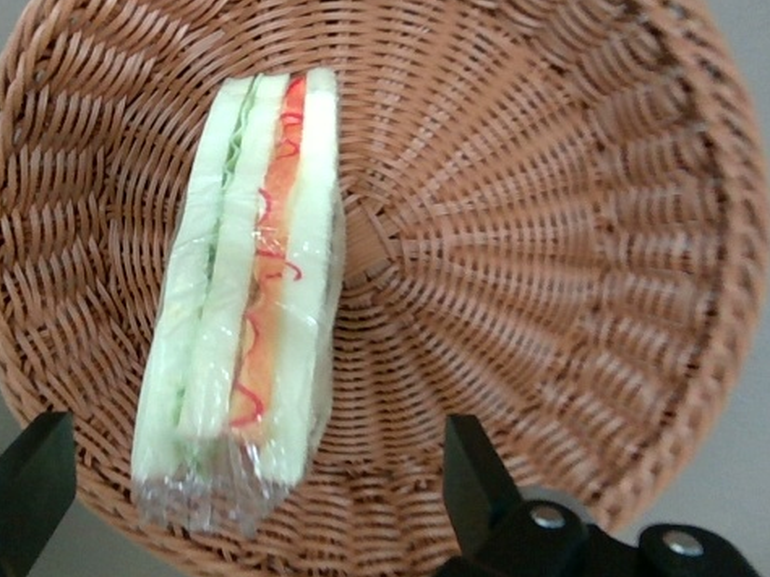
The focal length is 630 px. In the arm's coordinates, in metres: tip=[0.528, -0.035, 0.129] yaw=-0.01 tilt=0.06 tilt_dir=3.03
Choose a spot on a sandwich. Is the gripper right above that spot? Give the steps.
Sandwich: pixel (243, 294)
Spot straight below the gripper: (268, 407)
Gap right in the picture ≈ -0.009 m
Gap up in the picture ≈ 0.027 m
Picture right, in the arm's axes = (cos(yaw), sin(yaw)) = (cos(-0.01), sin(-0.01)) = (1.000, -0.010)
Picture up, in the arm's axes = (-sin(yaw), cos(yaw)) = (0.010, 1.000)
Move = gap right × picture right + gap up × picture up = -0.009 × (1.000, -0.010) + 0.027 × (0.010, 1.000) = (-0.009, 0.027) m
New position = tip + move = (0.528, -0.035) + (-0.009, 0.027) = (0.519, -0.008) m
Length of the move = √((-0.009)² + 0.027²) = 0.028 m
Lined up (within 0.02 m)? 0.028 ≥ 0.02, so no
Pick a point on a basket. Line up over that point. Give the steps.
Basket: pixel (564, 198)
Spot straight below the gripper: (268, 407)
Gap right in the picture ≈ 0.112 m
Gap up in the picture ≈ 0.044 m
Picture right, in the arm's axes = (cos(yaw), sin(yaw)) = (cos(-0.01), sin(-0.01)) = (1.000, -0.010)
Picture up, in the arm's axes = (-sin(yaw), cos(yaw)) = (0.010, 1.000)
Move = gap right × picture right + gap up × picture up = 0.112 × (1.000, -0.010) + 0.044 × (0.010, 1.000) = (0.112, 0.043) m
New position = tip + move = (0.528, -0.035) + (0.112, 0.043) = (0.640, 0.008) m
Length of the move = √(0.112² + 0.043²) = 0.120 m
Already lined up (within 0.02 m)? 0.120 ≥ 0.02, so no
